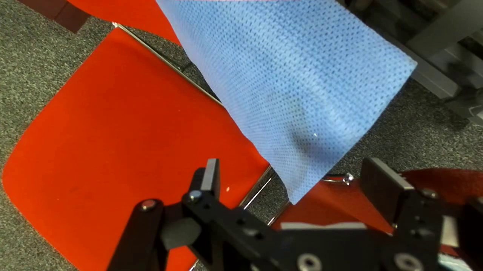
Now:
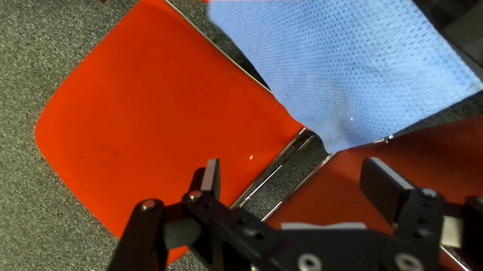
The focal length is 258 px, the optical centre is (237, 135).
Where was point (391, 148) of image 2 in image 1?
[352, 189]
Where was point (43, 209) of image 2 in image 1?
[22, 249]
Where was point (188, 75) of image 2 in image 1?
[159, 109]
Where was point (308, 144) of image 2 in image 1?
hidden
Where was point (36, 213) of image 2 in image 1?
[14, 254]
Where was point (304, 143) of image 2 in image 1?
hidden
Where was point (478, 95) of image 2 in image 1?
[447, 102]
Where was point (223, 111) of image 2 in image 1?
[197, 144]
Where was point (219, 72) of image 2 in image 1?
[190, 103]
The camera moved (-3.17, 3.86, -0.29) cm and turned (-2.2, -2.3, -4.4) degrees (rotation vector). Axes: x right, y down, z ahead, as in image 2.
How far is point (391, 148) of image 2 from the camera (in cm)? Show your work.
In image 1: (352, 189)
Lens distortion: small
With the camera's turn undone = (352, 189) rotated by (2.2, 2.3, 4.4) degrees = (359, 189)
Parallax in y = 189 - 148 = 41 px
Pixels from centre = 189 - 135 = 54 px
Depth = (focal length * move down - pixels from centre * move ahead) / parallax = (258 * 3.86 - 54 * (-0.29)) / 41 = (995.88 - (-15.66)) / 41 = 1011.54 / 41 = 24.7 cm
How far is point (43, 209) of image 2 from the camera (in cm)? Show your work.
In image 1: (22, 249)
Lens distortion: small
With the camera's turn undone = (22, 249) rotated by (2.2, 2.3, 4.4) degrees = (35, 218)
Parallax in y = 218 - 209 = 9 px, too small to triangulate
Depth by eye ≈ 105.4 cm
